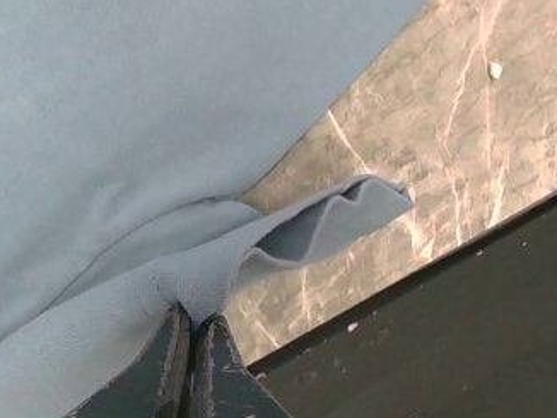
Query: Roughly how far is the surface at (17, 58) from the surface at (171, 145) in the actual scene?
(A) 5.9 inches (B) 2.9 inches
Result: B
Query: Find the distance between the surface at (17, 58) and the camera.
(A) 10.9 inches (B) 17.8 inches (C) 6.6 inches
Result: A
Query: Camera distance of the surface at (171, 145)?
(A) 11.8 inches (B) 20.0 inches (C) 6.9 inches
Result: A
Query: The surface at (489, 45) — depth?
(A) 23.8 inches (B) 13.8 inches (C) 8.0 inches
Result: B
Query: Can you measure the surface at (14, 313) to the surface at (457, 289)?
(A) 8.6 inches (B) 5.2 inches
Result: A
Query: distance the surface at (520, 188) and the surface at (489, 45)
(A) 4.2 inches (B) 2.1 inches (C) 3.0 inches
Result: C
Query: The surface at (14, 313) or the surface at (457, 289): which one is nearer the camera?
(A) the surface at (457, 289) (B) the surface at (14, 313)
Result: B
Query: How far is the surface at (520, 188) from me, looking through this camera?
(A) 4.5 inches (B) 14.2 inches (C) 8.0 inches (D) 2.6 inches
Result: B
